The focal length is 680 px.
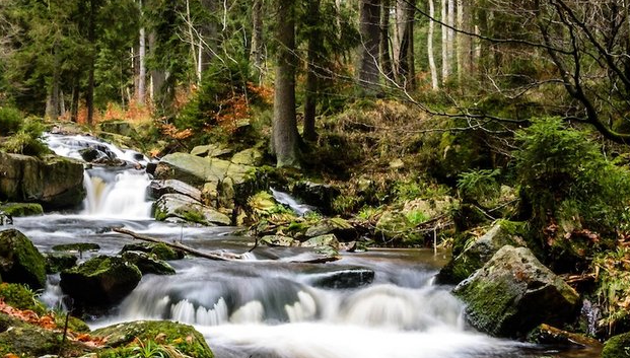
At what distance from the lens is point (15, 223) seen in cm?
1265

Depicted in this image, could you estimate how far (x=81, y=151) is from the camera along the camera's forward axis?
64.8 feet

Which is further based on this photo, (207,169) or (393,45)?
(393,45)

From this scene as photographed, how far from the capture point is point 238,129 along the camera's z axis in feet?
63.3

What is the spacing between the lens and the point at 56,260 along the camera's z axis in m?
8.74

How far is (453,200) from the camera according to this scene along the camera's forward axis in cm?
1389

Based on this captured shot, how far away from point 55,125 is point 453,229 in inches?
694

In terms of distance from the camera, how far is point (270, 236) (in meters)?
12.9

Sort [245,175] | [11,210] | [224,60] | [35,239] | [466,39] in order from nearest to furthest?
[35,239] → [11,210] → [245,175] → [224,60] → [466,39]

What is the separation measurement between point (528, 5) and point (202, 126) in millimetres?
12787

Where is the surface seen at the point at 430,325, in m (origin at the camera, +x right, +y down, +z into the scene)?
(1.45, 1.86, 8.62)

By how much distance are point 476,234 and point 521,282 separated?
218 centimetres

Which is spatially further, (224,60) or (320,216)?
(224,60)

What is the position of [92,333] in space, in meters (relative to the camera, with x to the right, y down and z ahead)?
(-1.95, 1.35, 5.76)

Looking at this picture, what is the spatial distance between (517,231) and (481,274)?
4.62 ft

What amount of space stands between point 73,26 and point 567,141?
22.8m

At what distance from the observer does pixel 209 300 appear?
8245 millimetres

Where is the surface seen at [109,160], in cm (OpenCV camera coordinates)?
(-599, -50, 1965)

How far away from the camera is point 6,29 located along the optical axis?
3383cm

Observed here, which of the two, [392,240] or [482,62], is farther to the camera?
[482,62]

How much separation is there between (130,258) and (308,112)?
9.30m

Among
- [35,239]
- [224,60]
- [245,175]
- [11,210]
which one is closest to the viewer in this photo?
[35,239]

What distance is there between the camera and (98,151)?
66.3 ft
